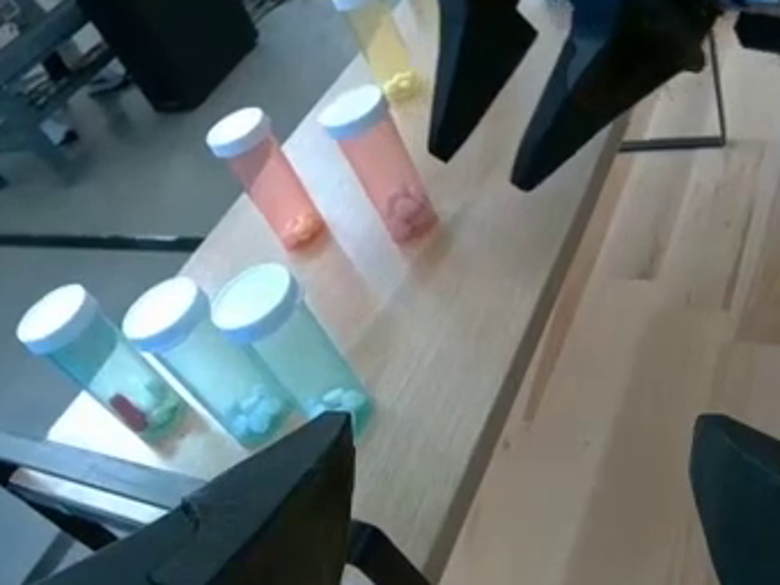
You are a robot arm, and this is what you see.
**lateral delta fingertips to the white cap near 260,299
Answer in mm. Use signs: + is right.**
-73

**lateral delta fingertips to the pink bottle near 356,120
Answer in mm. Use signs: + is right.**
-54

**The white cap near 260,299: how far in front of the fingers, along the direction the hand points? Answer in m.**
0.11

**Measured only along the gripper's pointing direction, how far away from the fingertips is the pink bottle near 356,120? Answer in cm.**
19

